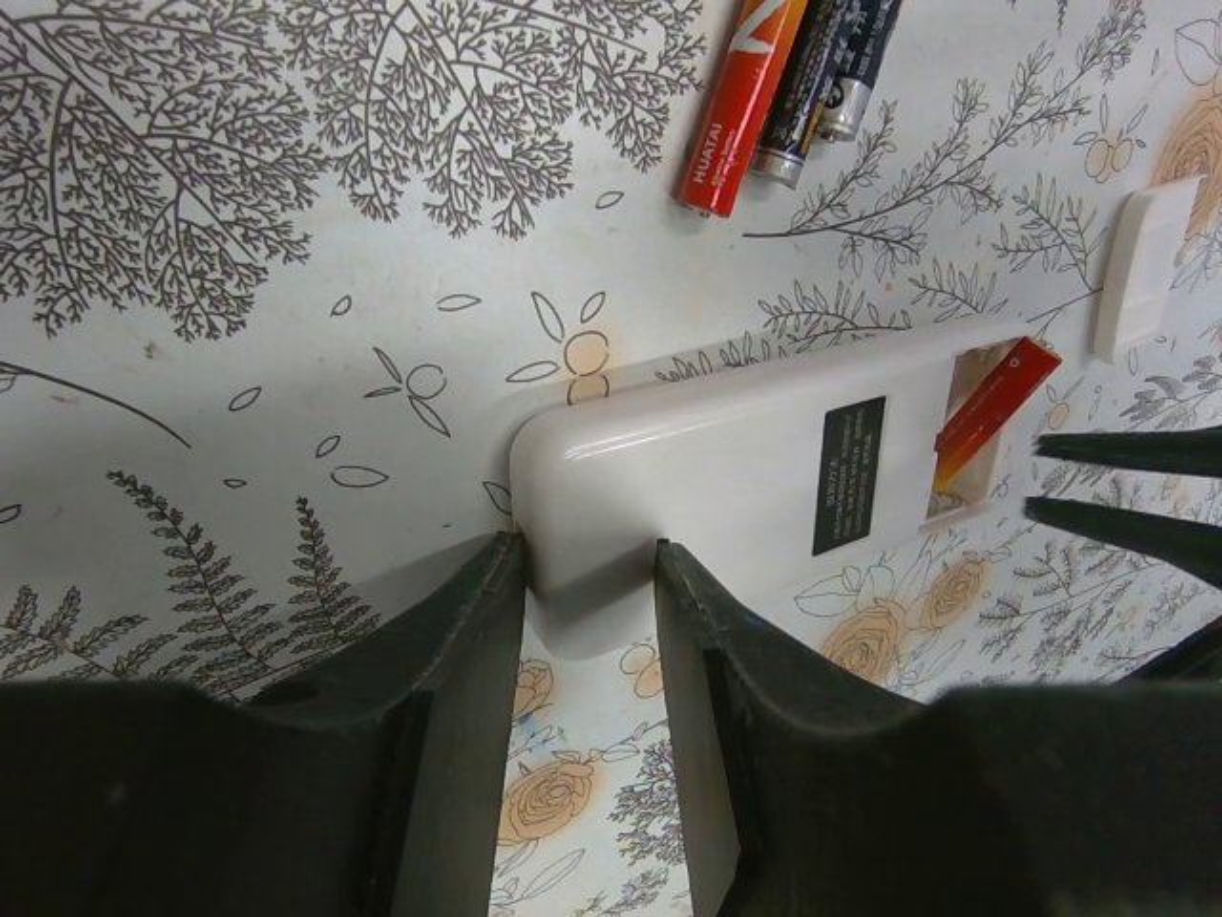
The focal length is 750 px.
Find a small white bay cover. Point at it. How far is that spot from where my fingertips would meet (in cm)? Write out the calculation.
Where the fingertips would meet: at (589, 556), depth ≈ 14.9 cm
Small white bay cover: at (1146, 268), depth ≈ 21.1 cm
Ahead = object depth - fingertip depth = 21.1 - 14.9 = 6.2 cm
Right of the fingertips ≈ 15.9 cm
Down from the fingertips ≈ -7.4 cm
Straight-line distance = sqrt(ahead^2 + right^2 + down^2) = sqrt(6.2^2 + 15.9^2 + (-7.4)^2) = 18.6 cm
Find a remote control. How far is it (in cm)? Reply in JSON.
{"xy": [745, 478], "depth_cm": 15.3}
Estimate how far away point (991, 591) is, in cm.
25.7
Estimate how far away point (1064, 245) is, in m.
0.199
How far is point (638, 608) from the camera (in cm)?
15.9
